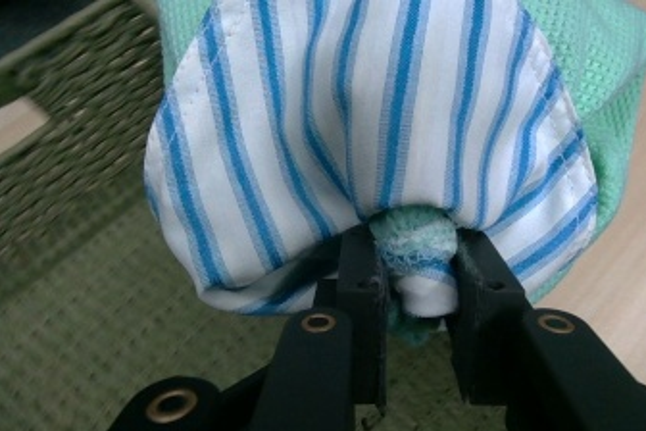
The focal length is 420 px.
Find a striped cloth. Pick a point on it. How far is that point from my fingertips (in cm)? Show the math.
Where the fingertips would meet: pixel (412, 254), depth: about 11.2 cm
Striped cloth: pixel (352, 108), depth: about 8.4 cm
Forward = object depth - fingertip depth = 8.4 - 11.2 = -2.8 cm
Right of the fingertips: about -1.5 cm
Down from the fingertips: about -3.1 cm
Straight-line distance = sqrt(forward^2 + right^2 + down^2) = sqrt((-2.8)^2 + (-1.5)^2 + (-3.1)^2) = 4.4 cm
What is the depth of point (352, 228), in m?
0.104
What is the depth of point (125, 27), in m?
0.250
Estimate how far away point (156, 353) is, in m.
0.276
